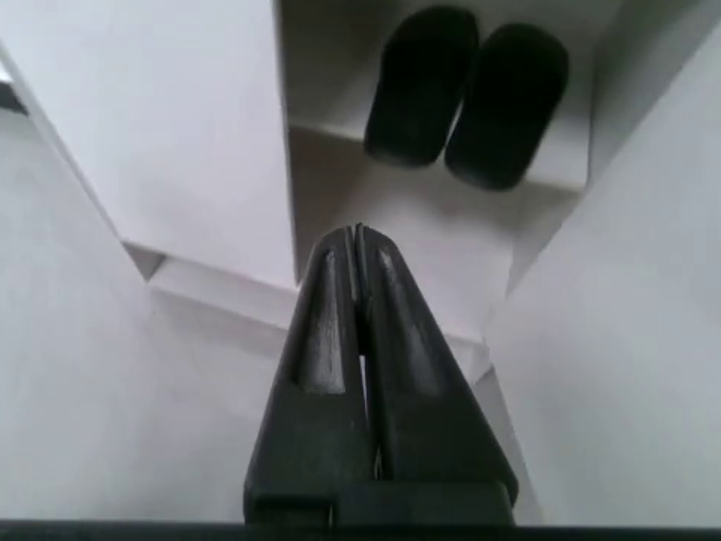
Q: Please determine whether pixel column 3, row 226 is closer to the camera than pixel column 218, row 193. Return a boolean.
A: False
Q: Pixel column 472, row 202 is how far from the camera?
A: Close to 75.8 cm.
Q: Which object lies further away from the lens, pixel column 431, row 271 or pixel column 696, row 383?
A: The farther one is pixel column 431, row 271.
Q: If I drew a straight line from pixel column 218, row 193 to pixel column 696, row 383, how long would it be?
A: About 44.6 cm, straight-line.
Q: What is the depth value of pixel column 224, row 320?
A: Close to 82.3 cm.
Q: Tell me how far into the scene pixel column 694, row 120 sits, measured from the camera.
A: It's roughly 30.2 cm from the lens.
